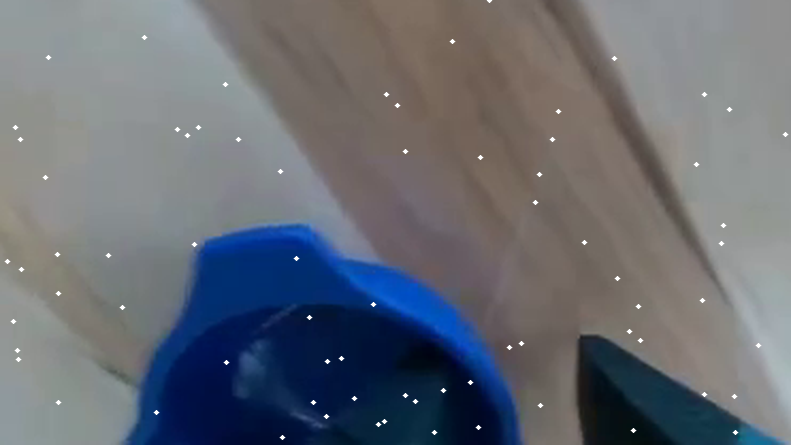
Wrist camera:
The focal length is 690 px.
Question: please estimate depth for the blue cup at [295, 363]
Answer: 0.104 m.

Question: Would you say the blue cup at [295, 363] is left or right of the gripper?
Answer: Left.

